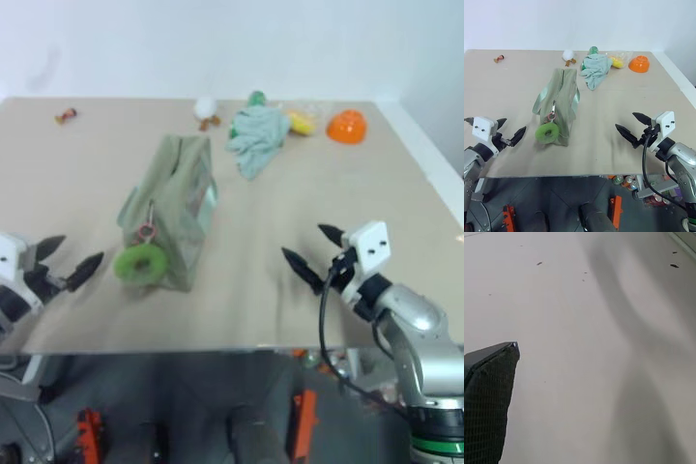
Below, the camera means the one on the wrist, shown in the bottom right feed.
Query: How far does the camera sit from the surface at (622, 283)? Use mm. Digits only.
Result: 231
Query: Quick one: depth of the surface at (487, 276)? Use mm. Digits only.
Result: 257
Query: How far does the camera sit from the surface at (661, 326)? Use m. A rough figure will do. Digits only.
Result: 0.20
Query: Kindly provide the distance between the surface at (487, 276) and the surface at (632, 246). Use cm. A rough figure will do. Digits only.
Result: 11
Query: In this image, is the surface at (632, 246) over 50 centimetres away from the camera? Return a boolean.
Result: False
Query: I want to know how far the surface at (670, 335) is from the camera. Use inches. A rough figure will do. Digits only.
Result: 8
